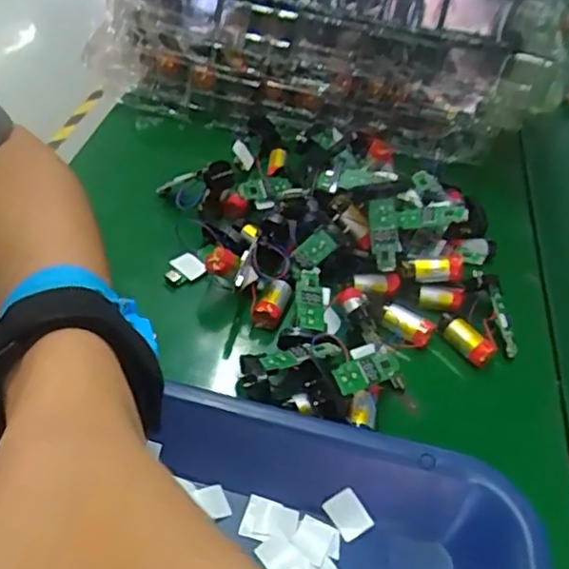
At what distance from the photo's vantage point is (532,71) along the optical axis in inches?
18.36

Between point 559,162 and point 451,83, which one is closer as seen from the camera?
point 451,83

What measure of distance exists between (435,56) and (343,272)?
17.8 centimetres

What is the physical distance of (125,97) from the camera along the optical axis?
50.5 cm

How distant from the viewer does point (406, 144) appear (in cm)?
51.8

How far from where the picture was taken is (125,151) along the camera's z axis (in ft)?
1.794

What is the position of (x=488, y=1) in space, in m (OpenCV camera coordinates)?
(0.142, -0.197, 0.458)

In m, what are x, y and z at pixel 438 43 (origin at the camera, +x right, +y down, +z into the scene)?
(0.107, -0.168, 0.456)

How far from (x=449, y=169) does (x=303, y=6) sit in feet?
0.535

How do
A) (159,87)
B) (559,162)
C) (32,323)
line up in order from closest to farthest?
(32,323)
(159,87)
(559,162)

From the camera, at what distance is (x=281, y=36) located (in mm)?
461

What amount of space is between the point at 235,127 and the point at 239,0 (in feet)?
0.330

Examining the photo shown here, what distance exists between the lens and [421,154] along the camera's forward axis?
510mm

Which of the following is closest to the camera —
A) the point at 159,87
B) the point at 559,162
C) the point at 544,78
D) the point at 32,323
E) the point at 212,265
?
the point at 32,323

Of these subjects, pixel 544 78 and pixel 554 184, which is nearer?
pixel 544 78

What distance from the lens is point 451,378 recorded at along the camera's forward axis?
0.590 m

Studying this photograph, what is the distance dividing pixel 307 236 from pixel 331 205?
0.027 meters

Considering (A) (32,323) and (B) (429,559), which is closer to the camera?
(A) (32,323)

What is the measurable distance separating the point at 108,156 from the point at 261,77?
0.156 metres

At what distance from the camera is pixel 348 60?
46.0cm

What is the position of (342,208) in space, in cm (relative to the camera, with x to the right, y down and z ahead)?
(3.6, -4.7, 40.1)

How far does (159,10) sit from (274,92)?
10.0 centimetres

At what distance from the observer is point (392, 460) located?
0.290 meters
